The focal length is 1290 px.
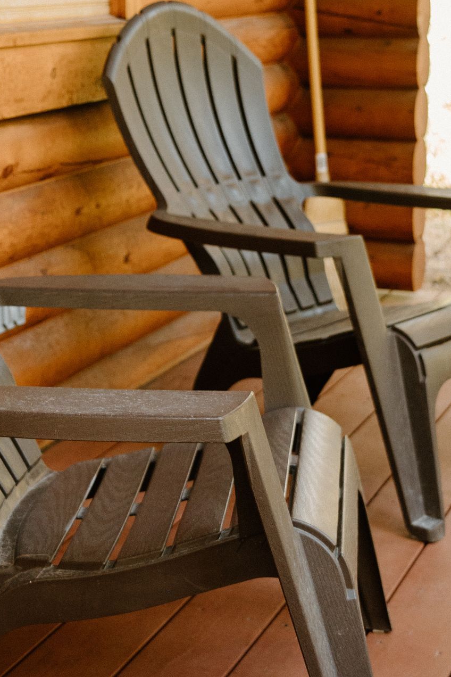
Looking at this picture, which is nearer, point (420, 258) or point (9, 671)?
point (9, 671)

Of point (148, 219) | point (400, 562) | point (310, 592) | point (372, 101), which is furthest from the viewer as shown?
point (372, 101)

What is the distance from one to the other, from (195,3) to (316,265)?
1.13 m

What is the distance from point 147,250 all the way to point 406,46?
4.85 ft

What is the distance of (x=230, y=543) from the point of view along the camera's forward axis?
5.78 feet

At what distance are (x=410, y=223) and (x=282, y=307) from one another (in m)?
2.38

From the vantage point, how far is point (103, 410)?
1606 mm

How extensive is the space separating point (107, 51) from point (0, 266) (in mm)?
661

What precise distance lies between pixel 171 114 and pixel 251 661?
4.76ft

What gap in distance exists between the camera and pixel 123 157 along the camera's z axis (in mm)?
3531

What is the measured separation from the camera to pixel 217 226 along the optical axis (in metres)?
2.75

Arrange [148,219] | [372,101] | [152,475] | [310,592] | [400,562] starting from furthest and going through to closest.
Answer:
1. [372,101]
2. [148,219]
3. [400,562]
4. [152,475]
5. [310,592]

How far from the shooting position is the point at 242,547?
176cm

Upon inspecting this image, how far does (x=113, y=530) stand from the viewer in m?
1.94

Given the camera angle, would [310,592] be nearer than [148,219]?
Yes

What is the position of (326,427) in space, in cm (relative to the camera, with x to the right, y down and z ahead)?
(16, 14, 217)

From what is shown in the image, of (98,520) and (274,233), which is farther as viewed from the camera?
(274,233)

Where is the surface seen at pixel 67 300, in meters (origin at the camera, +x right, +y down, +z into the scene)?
(-0.27, -0.06, 2.16)

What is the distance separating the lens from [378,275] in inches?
192

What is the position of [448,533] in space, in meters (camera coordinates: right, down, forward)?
(0.44, 0.38, 2.69)

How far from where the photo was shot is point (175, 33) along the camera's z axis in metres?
3.23

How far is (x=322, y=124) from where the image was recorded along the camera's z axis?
4.70 m

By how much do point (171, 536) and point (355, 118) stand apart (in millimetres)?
2958
